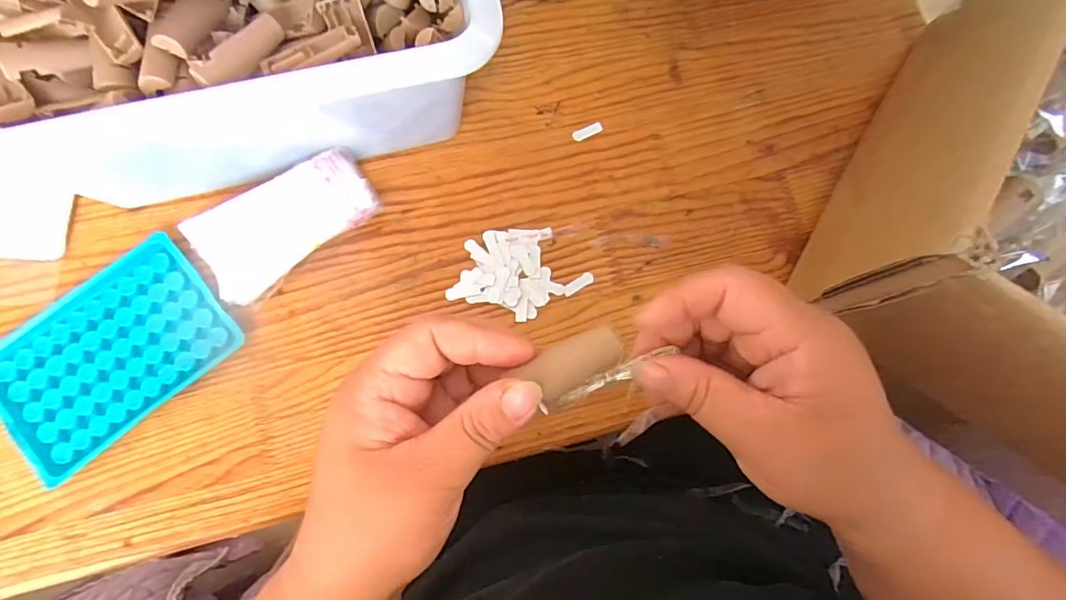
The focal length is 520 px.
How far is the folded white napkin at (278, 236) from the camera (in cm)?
32.7
